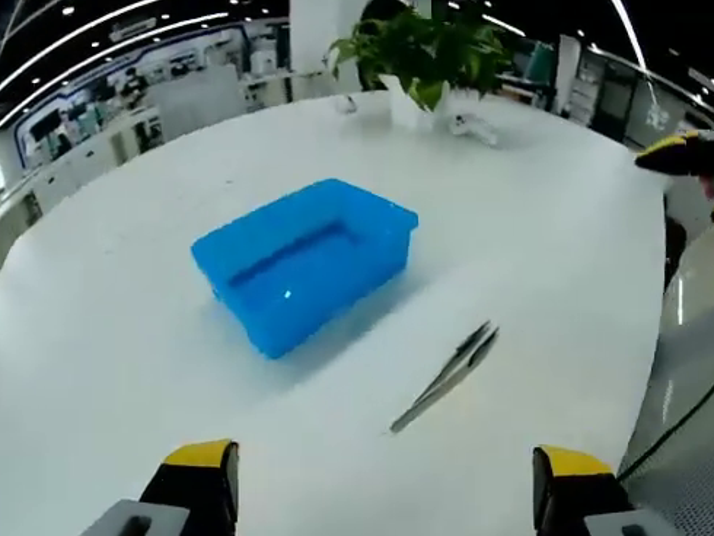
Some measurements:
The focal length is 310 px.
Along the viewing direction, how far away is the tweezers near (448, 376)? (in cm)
19.9 cm

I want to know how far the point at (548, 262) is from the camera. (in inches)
11.4 in

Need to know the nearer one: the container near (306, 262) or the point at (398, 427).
The point at (398, 427)

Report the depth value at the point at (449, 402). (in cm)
18.4 cm

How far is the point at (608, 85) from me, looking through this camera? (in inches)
134.2 in

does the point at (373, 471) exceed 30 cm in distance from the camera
Nope

